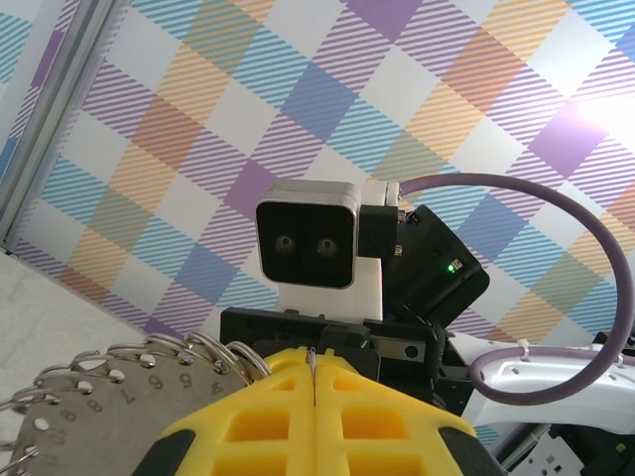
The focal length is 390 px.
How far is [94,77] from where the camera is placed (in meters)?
0.601

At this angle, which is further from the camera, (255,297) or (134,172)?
(255,297)

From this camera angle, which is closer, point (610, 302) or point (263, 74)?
point (263, 74)

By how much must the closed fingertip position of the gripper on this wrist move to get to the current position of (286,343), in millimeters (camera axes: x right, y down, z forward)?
(-11, 8, 69)

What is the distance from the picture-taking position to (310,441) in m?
0.061

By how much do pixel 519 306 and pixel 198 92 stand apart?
0.656 m

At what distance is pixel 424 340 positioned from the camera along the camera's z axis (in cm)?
18.0

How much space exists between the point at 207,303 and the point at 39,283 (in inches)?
10.48

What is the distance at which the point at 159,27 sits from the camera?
578 mm

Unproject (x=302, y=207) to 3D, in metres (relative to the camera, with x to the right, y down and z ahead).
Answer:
(-0.004, -0.012, 0.153)

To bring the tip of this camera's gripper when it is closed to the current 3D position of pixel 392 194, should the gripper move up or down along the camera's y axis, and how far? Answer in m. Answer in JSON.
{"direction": "up", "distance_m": 0.056}

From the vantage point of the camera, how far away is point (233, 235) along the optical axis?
672mm

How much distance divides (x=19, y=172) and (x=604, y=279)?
3.279 ft

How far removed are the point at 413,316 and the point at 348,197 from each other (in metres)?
0.123

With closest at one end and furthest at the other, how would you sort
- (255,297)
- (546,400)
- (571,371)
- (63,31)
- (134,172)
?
(546,400) → (571,371) → (63,31) → (134,172) → (255,297)

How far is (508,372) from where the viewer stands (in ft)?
0.973

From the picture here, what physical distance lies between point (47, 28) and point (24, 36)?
36mm

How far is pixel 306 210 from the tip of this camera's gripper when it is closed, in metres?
0.077

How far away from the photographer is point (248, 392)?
0.076 metres

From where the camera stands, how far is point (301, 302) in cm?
19.5

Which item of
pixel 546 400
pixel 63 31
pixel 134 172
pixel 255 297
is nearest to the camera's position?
pixel 546 400

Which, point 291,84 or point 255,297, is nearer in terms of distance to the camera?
point 291,84

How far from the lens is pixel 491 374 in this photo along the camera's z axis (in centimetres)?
29.1

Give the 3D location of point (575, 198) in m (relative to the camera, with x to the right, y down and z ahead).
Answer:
(0.432, -0.066, 0.631)

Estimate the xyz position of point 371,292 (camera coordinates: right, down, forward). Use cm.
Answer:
(2.8, 2.5, 18.6)

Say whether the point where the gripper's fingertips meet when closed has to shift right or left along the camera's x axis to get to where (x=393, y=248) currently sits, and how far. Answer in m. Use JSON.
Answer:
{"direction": "right", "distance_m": 0.034}

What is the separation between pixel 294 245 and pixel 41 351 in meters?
0.522
